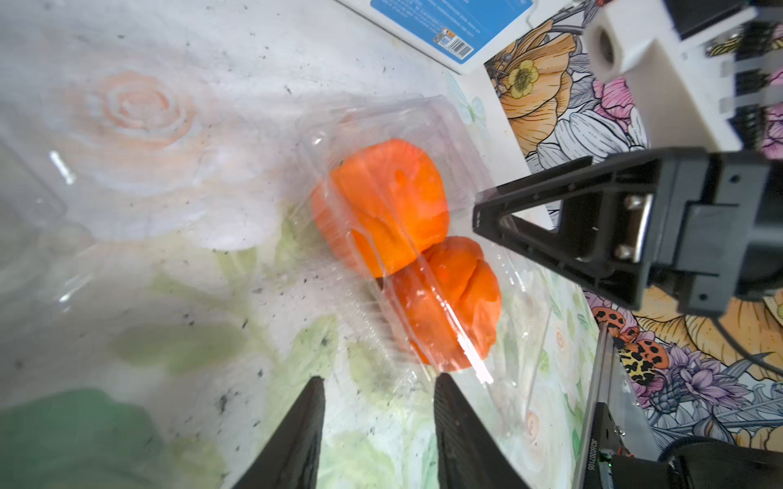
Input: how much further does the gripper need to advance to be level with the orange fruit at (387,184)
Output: ~3 inches
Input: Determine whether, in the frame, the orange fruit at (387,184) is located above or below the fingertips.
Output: above
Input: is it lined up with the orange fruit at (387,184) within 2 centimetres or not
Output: no
